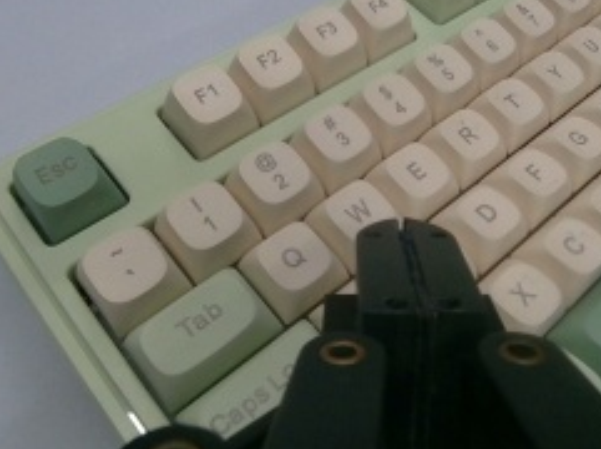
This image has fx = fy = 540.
(1) Would the green Esc key at (66,190) be right of centre in a horizontally flipped copy of this image?
Solution: Yes.
(2) Is the green Esc key at (66,190)'s pixel x-coordinate greater than half the image width?
Solution: No.
(3) If the robot shifts sideways to the camera's left, does it go toward or away from the keyboard at (584,98)?
Solution: Away from.
